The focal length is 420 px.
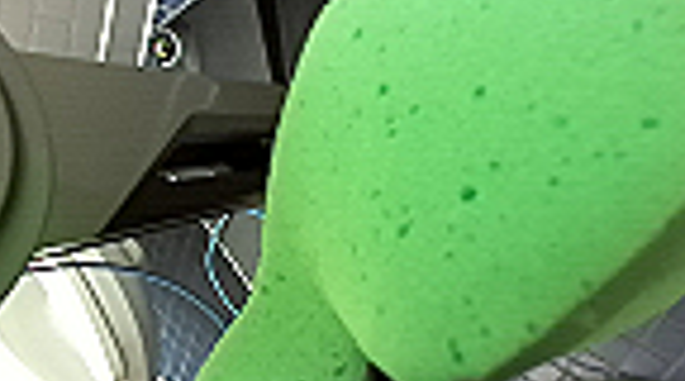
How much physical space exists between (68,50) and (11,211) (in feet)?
3.88

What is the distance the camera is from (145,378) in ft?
2.09

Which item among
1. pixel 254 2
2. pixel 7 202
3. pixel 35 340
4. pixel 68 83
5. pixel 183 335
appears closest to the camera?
pixel 7 202

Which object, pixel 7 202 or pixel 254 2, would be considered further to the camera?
pixel 254 2

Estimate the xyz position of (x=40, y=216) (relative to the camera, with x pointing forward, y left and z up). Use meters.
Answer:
(0.119, 0.088, -0.008)

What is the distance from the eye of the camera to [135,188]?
0.605ft

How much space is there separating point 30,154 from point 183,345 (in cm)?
109.2

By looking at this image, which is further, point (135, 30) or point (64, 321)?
point (135, 30)

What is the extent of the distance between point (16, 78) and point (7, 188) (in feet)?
0.11

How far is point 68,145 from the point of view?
6.30 inches

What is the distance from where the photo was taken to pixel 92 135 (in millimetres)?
169

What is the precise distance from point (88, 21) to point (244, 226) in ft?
2.88

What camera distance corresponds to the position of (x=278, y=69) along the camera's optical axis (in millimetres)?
557

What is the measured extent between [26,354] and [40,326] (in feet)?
0.19

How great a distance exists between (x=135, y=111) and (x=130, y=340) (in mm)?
558

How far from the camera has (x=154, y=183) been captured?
195mm

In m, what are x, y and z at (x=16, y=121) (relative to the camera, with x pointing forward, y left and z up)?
(0.118, 0.094, 0.020)

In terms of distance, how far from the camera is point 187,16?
62.1 cm

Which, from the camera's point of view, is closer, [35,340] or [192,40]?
[192,40]

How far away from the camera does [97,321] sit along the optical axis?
1.969 ft

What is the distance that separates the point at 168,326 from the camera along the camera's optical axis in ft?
3.59

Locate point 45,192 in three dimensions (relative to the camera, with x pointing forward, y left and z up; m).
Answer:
(0.121, 0.088, -0.001)

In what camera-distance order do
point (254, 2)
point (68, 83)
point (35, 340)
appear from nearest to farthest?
point (68, 83) → point (254, 2) → point (35, 340)
